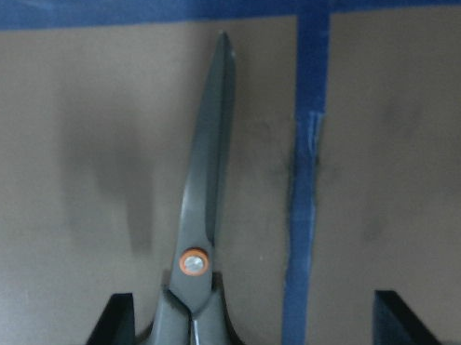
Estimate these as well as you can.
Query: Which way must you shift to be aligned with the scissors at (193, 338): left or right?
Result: left
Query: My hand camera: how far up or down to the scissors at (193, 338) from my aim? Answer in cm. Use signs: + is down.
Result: +2
